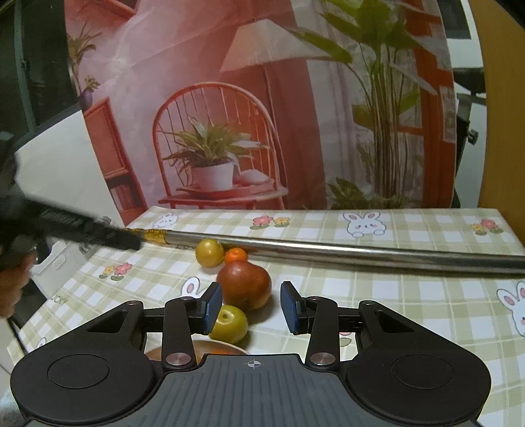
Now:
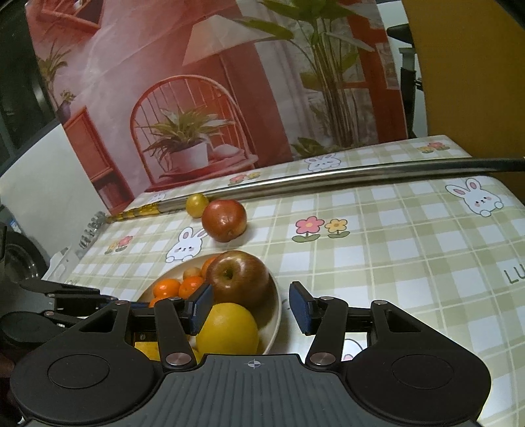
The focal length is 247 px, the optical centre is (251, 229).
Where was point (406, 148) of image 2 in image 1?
[458, 222]
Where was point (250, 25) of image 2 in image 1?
[304, 38]
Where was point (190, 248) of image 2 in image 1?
hidden
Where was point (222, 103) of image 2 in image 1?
[258, 123]
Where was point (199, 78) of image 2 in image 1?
[236, 90]
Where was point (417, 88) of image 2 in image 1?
[468, 141]
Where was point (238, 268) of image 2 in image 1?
hidden
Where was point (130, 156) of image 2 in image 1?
[148, 162]
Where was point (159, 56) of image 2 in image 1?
[195, 56]
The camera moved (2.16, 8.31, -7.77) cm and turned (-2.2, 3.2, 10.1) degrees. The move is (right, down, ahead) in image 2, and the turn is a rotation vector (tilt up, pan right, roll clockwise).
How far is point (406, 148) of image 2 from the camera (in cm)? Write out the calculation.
Match in image 1: (458, 222)
Lens distortion: too large to triangulate
Estimated depth ≈ 43.0 cm
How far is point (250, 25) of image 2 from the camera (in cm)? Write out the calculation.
Match in image 1: (304, 38)
Lens distortion: too large to triangulate
Estimated depth ≈ 51.2 cm
